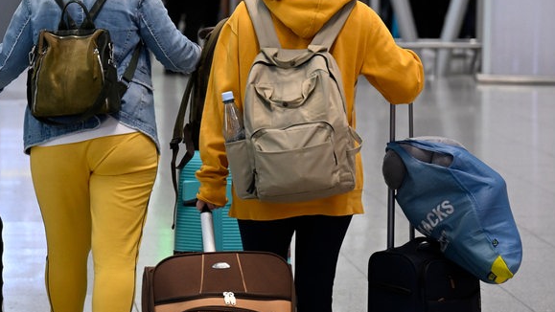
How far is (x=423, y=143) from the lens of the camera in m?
4.03

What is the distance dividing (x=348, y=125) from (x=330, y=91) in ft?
0.37

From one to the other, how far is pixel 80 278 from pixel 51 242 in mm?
150

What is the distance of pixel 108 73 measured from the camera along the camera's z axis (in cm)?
422

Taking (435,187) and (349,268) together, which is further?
(349,268)

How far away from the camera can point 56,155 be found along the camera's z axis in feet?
14.3

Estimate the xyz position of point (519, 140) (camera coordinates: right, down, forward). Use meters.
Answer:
(1.66, -0.11, 10.15)

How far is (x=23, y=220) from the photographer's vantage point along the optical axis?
715 centimetres

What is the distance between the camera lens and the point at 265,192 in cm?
366

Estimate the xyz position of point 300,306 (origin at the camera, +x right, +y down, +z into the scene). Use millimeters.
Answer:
(63, 413, 4023)

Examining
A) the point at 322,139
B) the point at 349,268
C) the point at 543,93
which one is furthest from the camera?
the point at 543,93

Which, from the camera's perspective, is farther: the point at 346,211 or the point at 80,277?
the point at 80,277

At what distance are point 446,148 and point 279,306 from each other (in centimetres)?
72

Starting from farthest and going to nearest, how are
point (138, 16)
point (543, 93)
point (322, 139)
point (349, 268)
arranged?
point (543, 93)
point (349, 268)
point (138, 16)
point (322, 139)

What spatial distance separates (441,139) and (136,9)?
98cm

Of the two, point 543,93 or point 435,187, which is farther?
point 543,93

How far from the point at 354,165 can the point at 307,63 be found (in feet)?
0.94

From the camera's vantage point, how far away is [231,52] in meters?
3.85

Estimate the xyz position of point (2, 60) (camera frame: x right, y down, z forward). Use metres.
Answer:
(-0.83, -0.29, 4.41)

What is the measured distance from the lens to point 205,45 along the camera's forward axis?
171 inches

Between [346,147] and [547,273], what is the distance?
2775mm

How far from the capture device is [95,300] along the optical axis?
439cm

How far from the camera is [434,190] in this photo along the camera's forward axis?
4006mm
